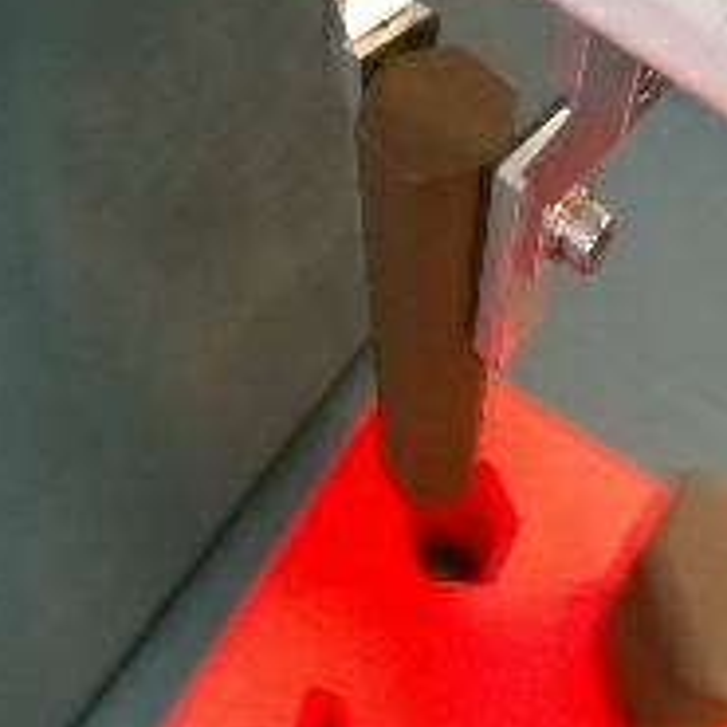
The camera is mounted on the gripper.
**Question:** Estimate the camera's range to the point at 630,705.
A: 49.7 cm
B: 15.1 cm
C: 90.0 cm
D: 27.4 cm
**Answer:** B

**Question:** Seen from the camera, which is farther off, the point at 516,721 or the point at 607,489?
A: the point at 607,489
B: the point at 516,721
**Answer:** A

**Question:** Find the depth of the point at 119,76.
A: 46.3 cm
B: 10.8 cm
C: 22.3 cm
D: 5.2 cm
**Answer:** C

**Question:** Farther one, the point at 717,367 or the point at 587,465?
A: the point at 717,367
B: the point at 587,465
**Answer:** A

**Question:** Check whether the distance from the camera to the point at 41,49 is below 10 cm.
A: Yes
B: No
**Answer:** B

